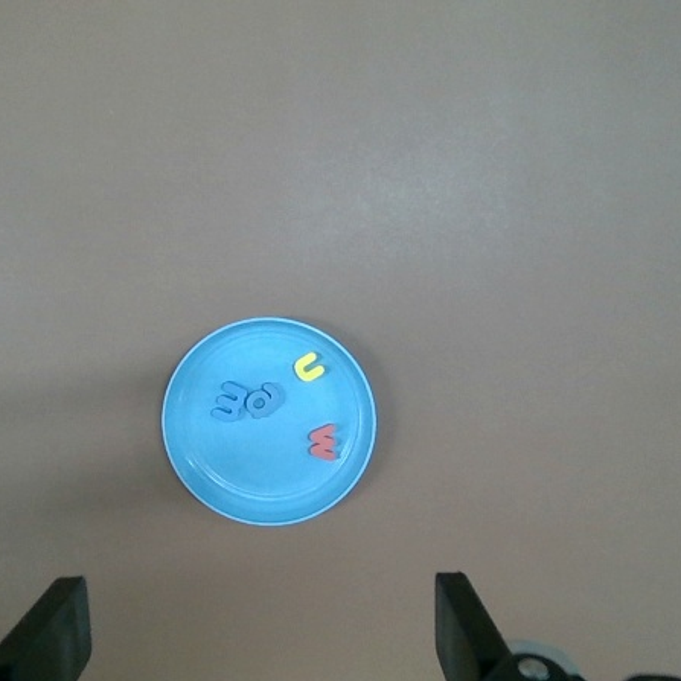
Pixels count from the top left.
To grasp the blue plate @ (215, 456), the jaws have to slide left.
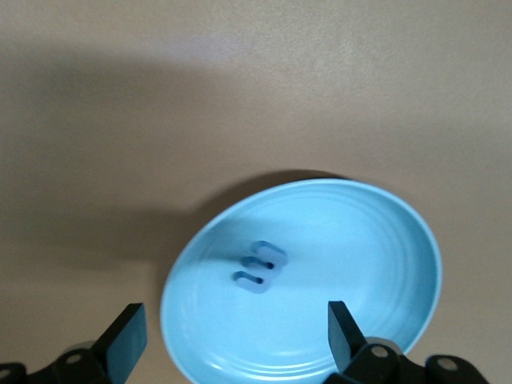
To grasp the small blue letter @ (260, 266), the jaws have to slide right.
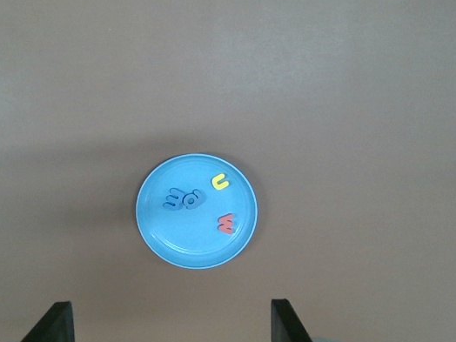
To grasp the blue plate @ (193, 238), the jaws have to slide right.
